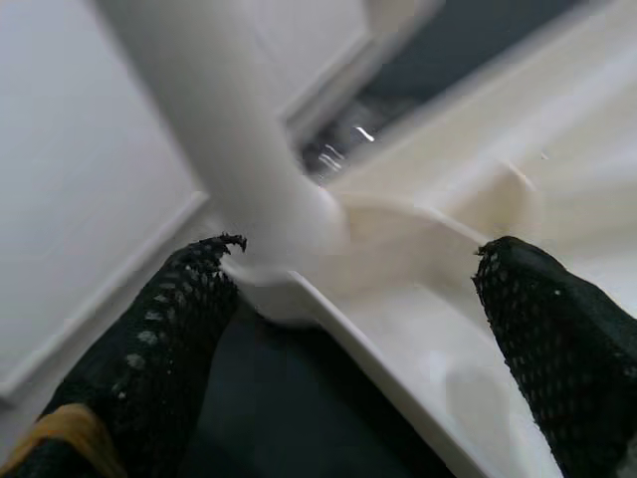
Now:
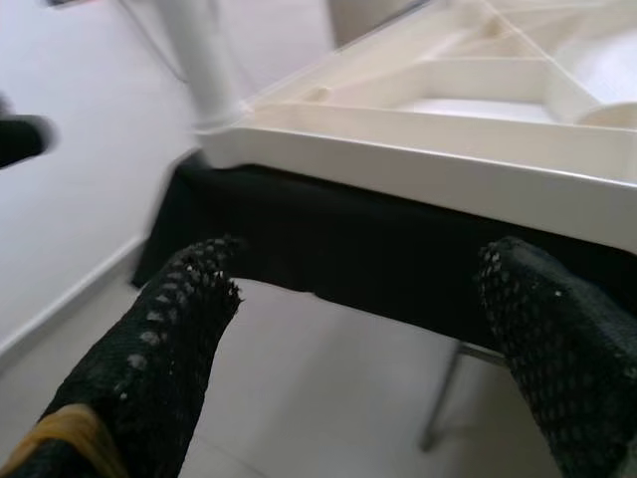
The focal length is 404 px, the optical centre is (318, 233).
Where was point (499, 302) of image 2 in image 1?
on the gripper
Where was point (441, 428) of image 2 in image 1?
out of view
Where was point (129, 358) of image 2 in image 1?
on the gripper
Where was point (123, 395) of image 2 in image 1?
on the gripper
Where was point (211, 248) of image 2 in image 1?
on the gripper
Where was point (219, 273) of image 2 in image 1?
on the gripper
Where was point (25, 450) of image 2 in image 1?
on the gripper
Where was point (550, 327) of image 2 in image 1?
on the gripper
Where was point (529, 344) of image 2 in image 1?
on the gripper
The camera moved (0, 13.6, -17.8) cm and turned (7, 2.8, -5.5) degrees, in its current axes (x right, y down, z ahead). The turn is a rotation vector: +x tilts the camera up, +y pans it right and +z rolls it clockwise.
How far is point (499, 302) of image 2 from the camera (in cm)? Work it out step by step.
In image 1: it moves with the camera, so can't triangulate
Depth ~ 8.8 cm
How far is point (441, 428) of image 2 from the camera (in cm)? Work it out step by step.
In image 1: out of view, so can't triangulate
Depth ~ 79.7 cm
